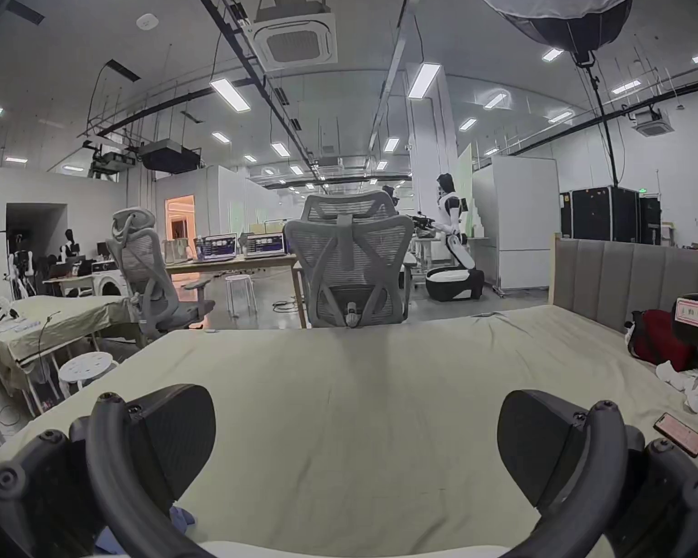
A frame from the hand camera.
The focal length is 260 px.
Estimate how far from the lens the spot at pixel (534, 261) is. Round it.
281 cm.
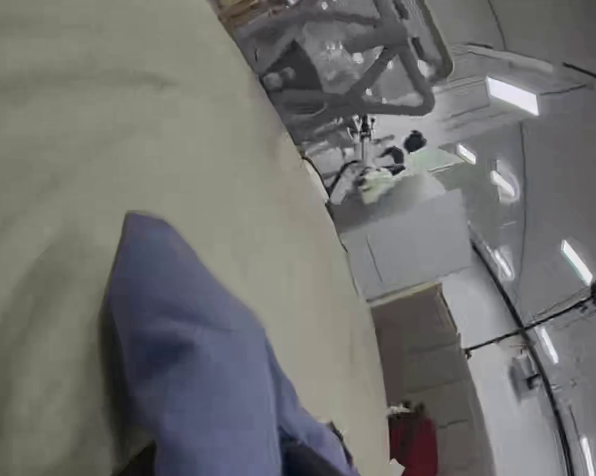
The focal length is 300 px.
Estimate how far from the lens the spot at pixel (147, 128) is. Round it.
17 cm.
